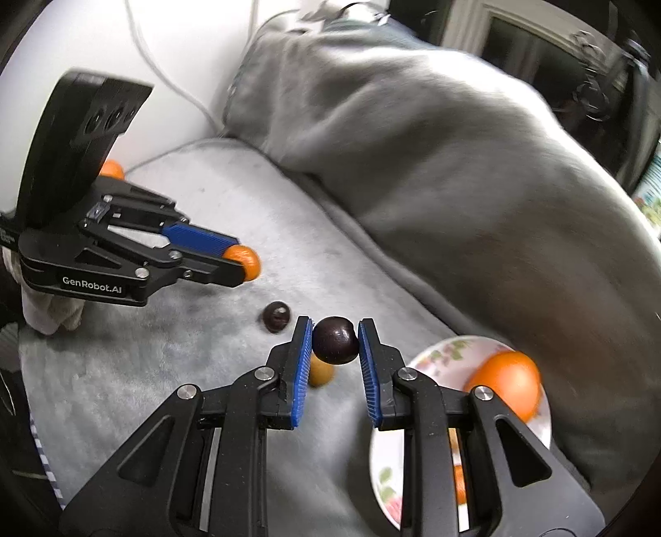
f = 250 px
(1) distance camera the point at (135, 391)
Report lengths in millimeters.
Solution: Along the camera's viewing axis, the point at (135, 391) is 136 millimeters out.
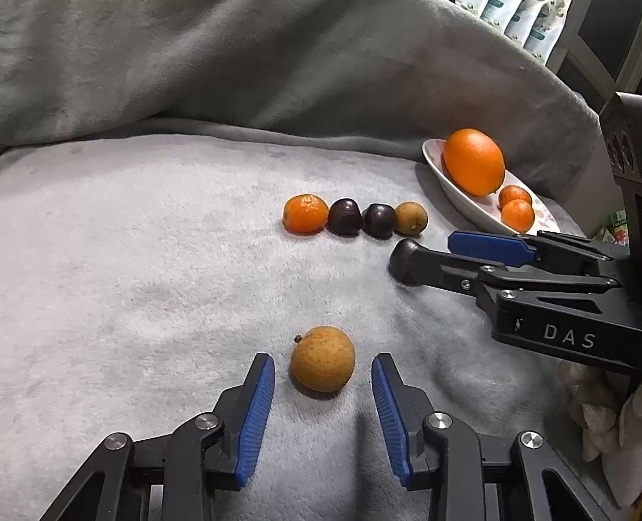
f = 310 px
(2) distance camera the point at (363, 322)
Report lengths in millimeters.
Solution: Along the camera's viewing axis, the point at (363, 322) is 160 millimeters out.
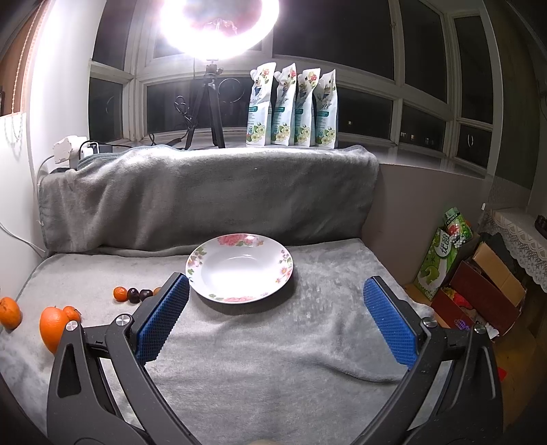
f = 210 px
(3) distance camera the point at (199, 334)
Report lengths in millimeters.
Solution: Along the camera's viewing axis, the point at (199, 334) is 238 millimeters out.
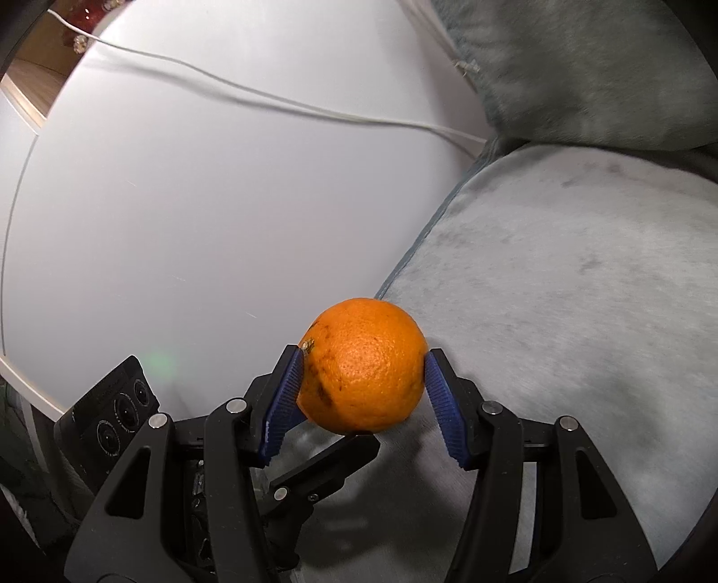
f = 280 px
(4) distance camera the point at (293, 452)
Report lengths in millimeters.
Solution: Along the camera's viewing axis, the point at (293, 452) is 208 millimeters out.
